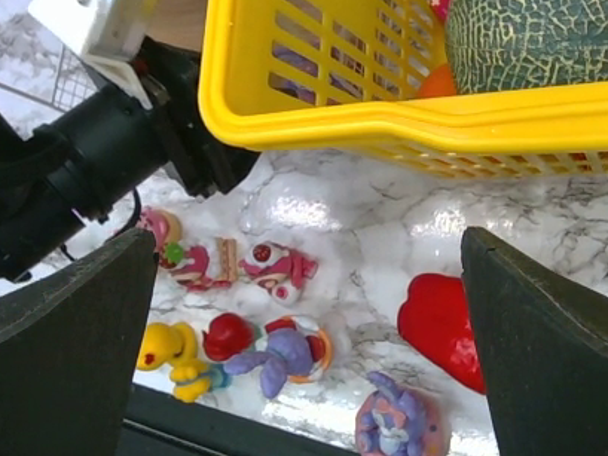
- How far are the gripper fingertips from the purple-pink bunny? (Unit: m)
- 0.258 m
- How far are the gripper fingertips from the yellow duck? (Unit: m)
- 0.369 m
- How far are the gripper fingertips from the red bell pepper? (Unit: m)
- 0.238 m
